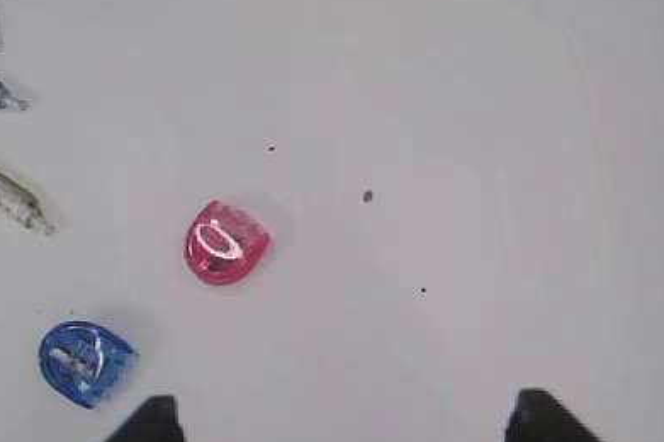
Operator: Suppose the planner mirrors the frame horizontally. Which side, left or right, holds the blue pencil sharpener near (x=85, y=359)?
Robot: right
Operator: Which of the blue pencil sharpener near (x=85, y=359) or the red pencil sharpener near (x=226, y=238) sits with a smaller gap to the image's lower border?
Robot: the blue pencil sharpener
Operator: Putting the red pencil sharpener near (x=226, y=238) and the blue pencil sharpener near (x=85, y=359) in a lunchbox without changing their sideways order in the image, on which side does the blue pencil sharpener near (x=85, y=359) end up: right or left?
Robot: left
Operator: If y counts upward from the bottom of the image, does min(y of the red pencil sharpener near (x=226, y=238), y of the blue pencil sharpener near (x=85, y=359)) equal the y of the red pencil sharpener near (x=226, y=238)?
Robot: no
